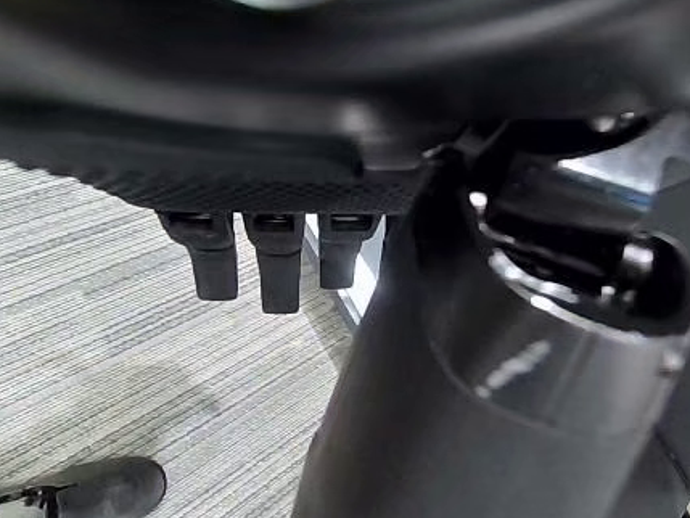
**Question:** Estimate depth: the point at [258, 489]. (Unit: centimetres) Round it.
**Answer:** roughly 64 centimetres

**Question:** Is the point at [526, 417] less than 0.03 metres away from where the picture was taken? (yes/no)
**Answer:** no

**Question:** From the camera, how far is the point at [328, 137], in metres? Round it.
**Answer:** roughly 0.06 metres

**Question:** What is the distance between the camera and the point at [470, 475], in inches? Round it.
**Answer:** roughly 3 inches

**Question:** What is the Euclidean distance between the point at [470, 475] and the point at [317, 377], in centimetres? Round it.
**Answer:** roughly 65 centimetres

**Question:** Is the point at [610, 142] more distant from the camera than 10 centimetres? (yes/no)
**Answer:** no

